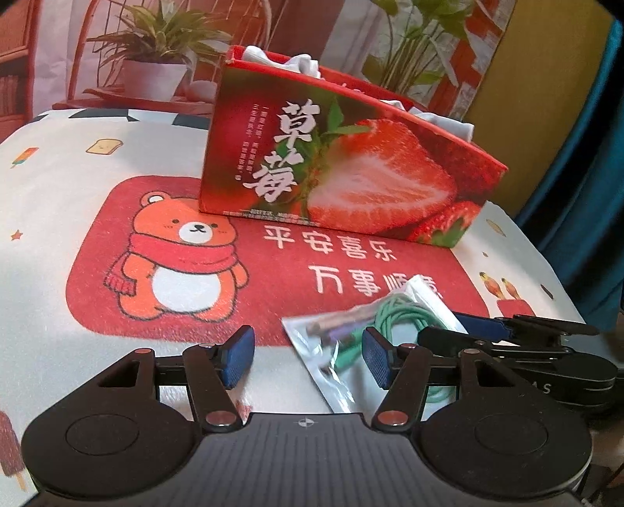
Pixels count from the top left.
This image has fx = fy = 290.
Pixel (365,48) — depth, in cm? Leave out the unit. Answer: 47.3
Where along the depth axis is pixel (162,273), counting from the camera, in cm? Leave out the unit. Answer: 18.1
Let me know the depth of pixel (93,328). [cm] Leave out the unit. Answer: 13.5
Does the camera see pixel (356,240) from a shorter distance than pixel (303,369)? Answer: no
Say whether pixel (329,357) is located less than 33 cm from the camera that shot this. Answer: yes
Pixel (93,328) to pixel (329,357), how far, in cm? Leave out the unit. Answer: 14.8
